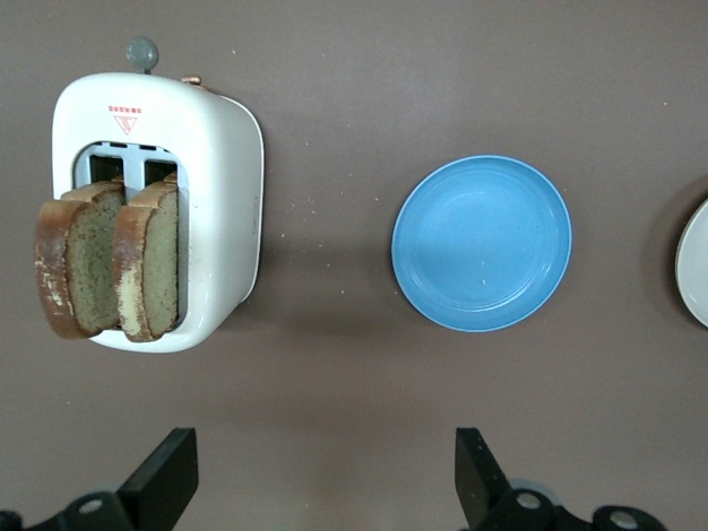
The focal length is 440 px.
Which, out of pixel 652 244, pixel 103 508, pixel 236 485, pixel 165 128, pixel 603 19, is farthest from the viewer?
pixel 236 485

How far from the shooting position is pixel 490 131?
1.563 feet

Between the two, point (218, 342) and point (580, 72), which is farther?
point (218, 342)

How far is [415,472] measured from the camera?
1.889 feet

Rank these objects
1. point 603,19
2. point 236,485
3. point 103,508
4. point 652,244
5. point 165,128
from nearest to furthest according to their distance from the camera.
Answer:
point 103,508 < point 165,128 < point 603,19 < point 652,244 < point 236,485

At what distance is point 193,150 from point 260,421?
369 millimetres

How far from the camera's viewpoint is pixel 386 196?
49.3 cm

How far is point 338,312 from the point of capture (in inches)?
20.66

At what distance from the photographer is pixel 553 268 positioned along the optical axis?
1.620 ft

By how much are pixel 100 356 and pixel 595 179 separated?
0.624 metres

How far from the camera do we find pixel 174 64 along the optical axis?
1.517ft

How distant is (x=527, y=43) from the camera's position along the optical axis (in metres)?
0.455

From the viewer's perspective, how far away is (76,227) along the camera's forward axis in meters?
0.280

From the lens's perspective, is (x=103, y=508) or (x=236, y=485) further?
(x=236, y=485)

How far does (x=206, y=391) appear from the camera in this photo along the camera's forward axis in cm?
54.9

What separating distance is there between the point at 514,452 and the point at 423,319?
224 mm

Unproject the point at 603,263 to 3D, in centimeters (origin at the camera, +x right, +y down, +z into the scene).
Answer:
(29.2, -0.2, 50.9)

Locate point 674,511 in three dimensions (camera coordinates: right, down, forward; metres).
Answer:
(0.436, 0.335, 0.587)

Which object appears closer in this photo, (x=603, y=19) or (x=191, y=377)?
(x=603, y=19)

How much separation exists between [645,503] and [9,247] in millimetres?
871

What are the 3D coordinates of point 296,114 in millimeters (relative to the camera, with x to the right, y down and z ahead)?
(-61, -162, 473)

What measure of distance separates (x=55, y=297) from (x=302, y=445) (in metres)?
0.382

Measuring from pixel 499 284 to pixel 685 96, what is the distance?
278 mm
